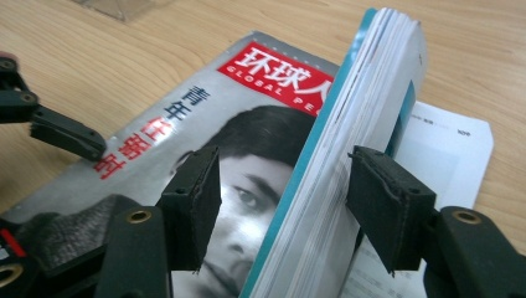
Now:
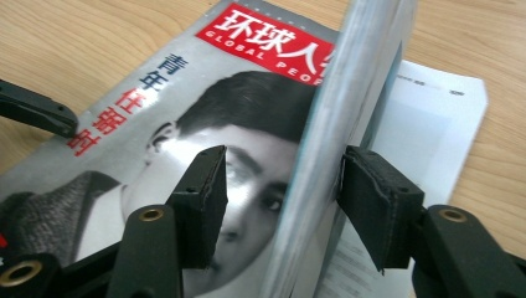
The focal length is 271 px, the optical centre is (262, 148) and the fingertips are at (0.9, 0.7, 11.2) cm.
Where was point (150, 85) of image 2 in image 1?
[174, 114]
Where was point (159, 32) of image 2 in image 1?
[182, 66]
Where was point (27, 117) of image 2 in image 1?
[61, 141]
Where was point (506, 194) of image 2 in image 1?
[518, 232]
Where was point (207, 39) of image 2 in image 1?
[228, 73]
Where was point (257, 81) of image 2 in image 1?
[276, 115]
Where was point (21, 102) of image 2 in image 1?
[59, 127]
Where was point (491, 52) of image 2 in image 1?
[493, 96]
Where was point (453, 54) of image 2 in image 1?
[458, 96]
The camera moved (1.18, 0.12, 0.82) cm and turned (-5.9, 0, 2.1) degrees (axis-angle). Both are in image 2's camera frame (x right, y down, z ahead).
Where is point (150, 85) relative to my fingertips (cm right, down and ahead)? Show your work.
In image 1: (174, 114)
Lens distortion: small
Without the rotation = (174, 114) rotated by (5.9, 0, -2.1) degrees = (171, 89)
Parallax in x = 171 − 150 = 21 px
Pixels from centre = 171 − 262 = -91 px
Depth = (focal length × move right − pixels from centre × move ahead) ÷ parallax = (271 × 1.18 − (-91) × 0.82) ÷ 21 = (319.78 − (-74.62)) ÷ 21 = 394.4 ÷ 21 = 18.8 cm
Right of the camera = (x − centre x) × depth ÷ focal length = (150 − 262) × 18.8 ÷ 271 = -7.8 cm
Down from the camera = (y − centre y) × depth ÷ focal length = (85 − 148) × 18.8 ÷ 271 = -4.4 cm
Offset = (right, down, depth) − fingertips = (-7.8, -4.4, 18.8) − (0.9, 0.7, 11.2) = (-8.7, -5.1, 7.6) cm
Between the fingers? no
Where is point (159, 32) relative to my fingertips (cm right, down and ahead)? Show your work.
In image 1: (182, 66)
Lens distortion: small, but the point shifts too little to triangulate reliably
Estimated depth ≈ 22.6 cm
Right of the camera ≈ -8.7 cm
Down from the camera ≈ -9.8 cm
Offset = (right, down, depth) − fingertips = (-8.7, -9.8, 22.6) − (0.9, 0.7, 11.2) = (-9.6, -10.5, 11.4) cm
Between the fingers? no
